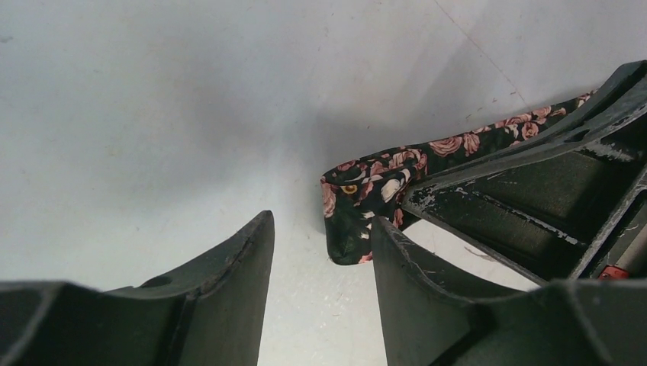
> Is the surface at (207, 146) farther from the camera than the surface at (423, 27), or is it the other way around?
the surface at (423, 27)
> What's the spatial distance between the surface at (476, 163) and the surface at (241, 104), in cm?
roughly 12.2 centimetres
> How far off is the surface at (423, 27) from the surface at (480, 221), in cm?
roughly 11.8 centimetres
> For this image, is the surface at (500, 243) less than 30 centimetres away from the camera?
yes
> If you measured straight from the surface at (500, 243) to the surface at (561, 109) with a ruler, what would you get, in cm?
roughly 16.7 centimetres
